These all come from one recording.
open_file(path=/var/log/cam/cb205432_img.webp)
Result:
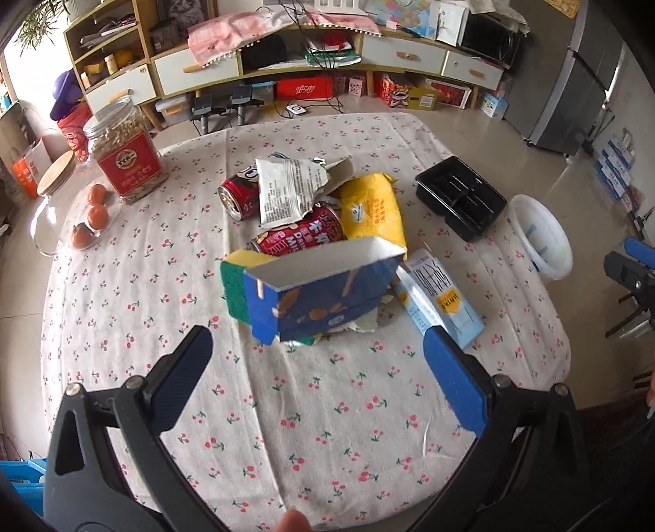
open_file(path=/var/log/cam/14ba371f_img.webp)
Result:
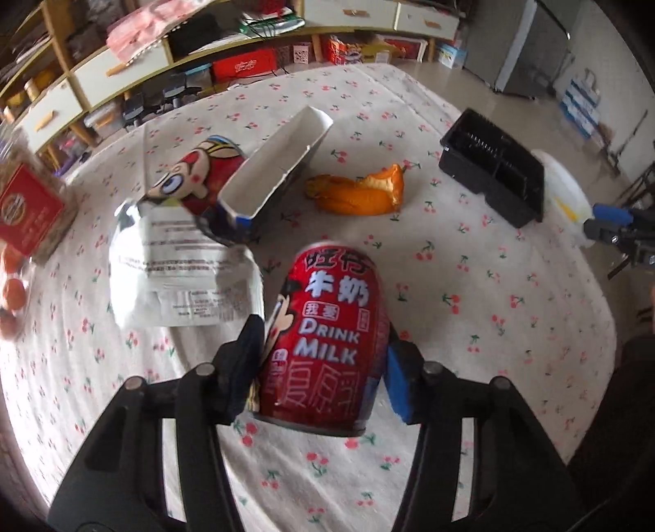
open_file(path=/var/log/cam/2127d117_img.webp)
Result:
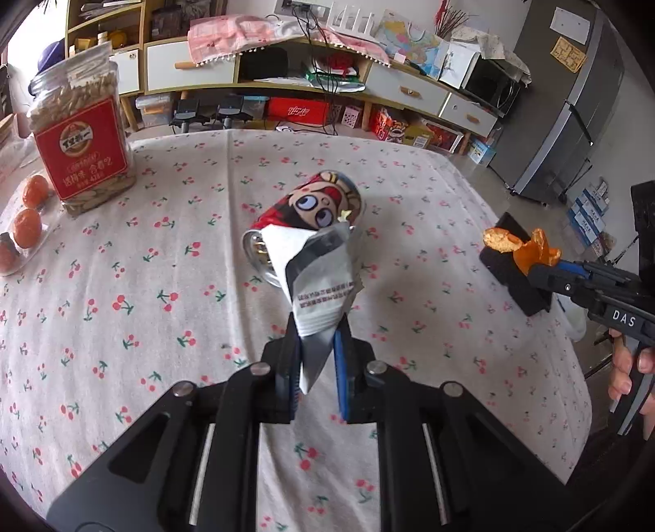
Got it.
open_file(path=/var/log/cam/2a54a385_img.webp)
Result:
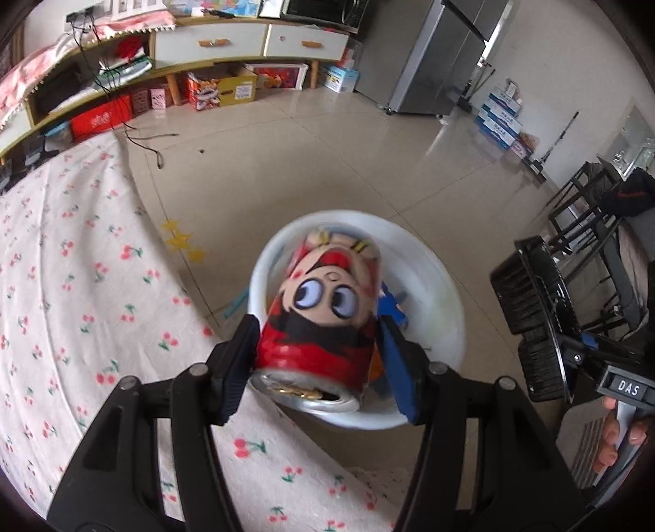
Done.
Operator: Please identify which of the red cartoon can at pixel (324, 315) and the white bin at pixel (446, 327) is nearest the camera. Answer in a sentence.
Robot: Of the red cartoon can at pixel (324, 315) and the white bin at pixel (446, 327), the camera is closer to the red cartoon can.
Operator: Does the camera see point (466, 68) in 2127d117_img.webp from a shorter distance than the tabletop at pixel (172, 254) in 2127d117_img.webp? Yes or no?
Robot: No.
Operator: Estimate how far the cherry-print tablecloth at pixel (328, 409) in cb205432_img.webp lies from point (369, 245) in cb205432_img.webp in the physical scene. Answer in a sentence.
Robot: Taking depth into account, point (369, 245) in cb205432_img.webp and the cherry-print tablecloth at pixel (328, 409) in cb205432_img.webp are 152 millimetres apart.
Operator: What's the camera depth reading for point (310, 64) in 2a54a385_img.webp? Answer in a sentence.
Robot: Relative to the camera, point (310, 64) in 2a54a385_img.webp sits at a depth of 1081 millimetres.
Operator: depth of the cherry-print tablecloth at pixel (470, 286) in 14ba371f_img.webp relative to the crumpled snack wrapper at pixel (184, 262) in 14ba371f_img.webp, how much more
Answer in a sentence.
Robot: From the viewpoint, the cherry-print tablecloth at pixel (470, 286) in 14ba371f_img.webp is farther than the crumpled snack wrapper at pixel (184, 262) in 14ba371f_img.webp by approximately 47 millimetres.
